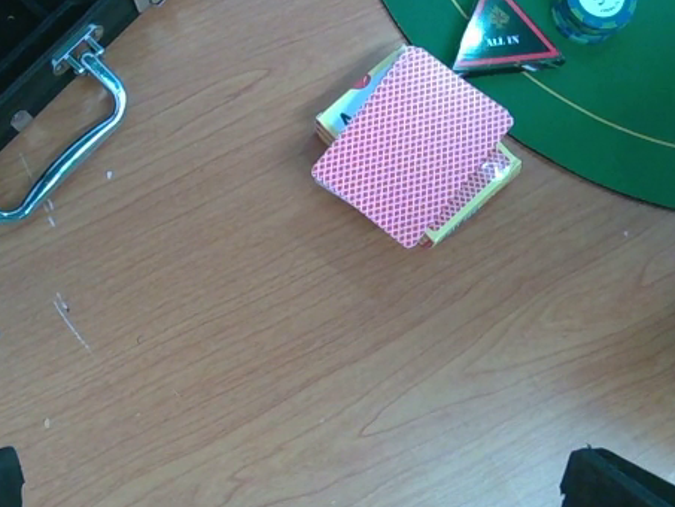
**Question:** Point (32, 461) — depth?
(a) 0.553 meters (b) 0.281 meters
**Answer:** b

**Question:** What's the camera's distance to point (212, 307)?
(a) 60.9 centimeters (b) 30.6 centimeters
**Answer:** b

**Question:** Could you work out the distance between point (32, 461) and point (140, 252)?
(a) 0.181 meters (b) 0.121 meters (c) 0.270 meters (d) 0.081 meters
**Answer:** b

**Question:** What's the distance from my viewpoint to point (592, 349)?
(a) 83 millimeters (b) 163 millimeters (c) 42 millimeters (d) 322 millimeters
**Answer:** d

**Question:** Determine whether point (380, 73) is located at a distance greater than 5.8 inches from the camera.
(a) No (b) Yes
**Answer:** b

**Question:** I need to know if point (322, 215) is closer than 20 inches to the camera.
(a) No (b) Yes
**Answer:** b

